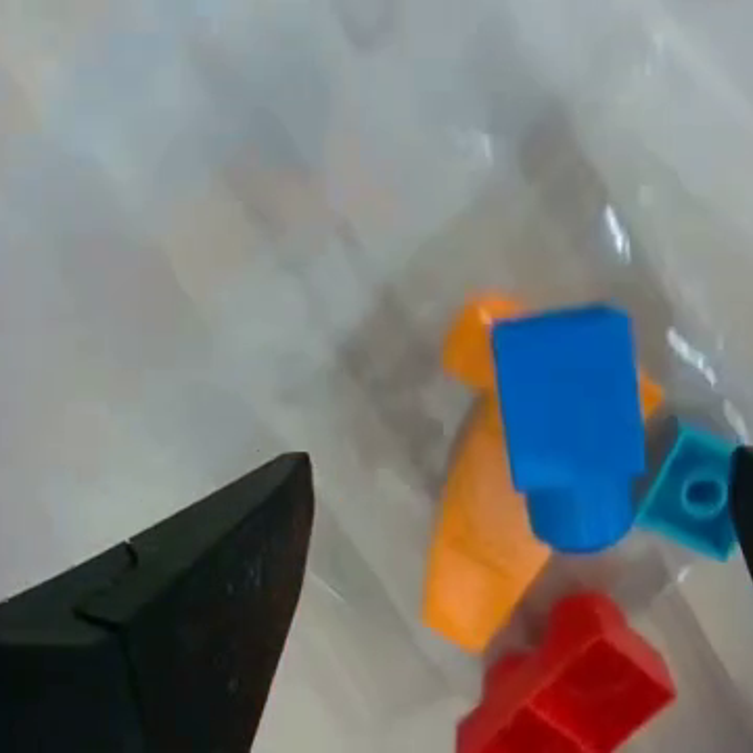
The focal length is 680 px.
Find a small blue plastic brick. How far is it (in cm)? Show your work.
Position in the image: (567, 388)
Edges: (507, 439), (640, 422)
Span in the image = √((640 - 507)² + (439 - 422)²) = 134 px
True span ≈ 3.1 cm
Depth = focal length · true span / span in the image = 680 · 3.1 / 134 = 15.7 cm
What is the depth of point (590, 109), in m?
0.205
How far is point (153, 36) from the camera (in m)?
0.205
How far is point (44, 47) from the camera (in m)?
0.207
